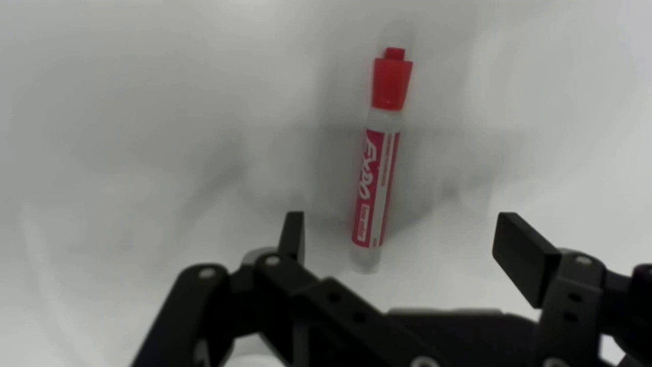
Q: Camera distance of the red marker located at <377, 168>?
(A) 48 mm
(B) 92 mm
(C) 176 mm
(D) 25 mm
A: C
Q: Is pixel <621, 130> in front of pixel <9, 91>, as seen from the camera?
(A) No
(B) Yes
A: A
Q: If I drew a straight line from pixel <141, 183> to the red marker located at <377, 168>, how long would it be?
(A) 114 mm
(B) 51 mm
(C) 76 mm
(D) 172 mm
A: A
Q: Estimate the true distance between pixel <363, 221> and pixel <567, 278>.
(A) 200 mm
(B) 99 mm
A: B
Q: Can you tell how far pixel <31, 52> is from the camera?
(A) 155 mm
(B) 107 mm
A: A
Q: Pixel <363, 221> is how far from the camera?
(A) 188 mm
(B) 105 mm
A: A
